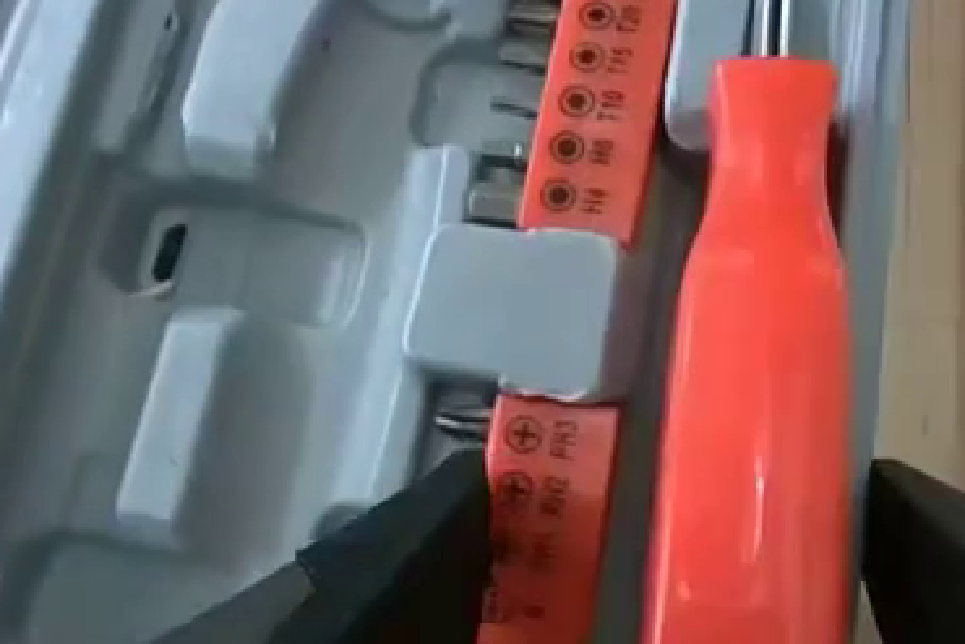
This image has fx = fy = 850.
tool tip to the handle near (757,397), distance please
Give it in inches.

1.1 in

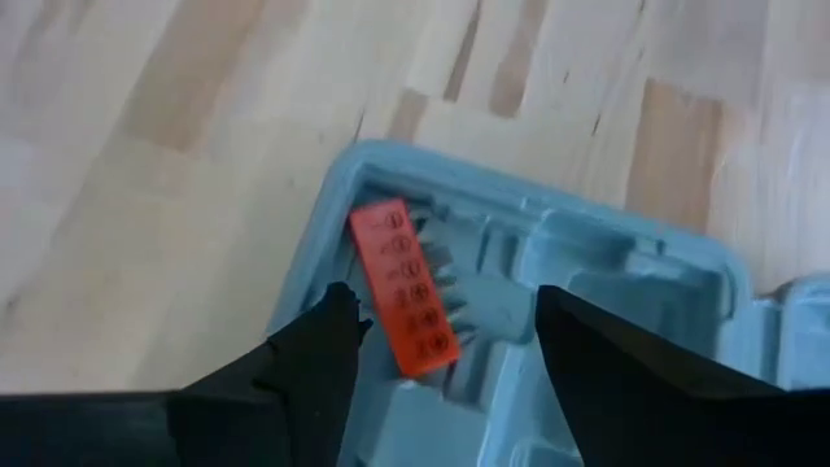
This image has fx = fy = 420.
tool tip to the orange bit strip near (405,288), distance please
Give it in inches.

0.8 in

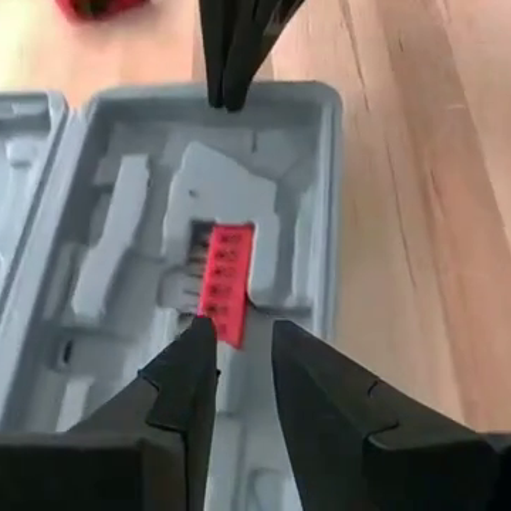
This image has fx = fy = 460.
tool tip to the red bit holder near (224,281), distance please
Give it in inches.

2.6 in

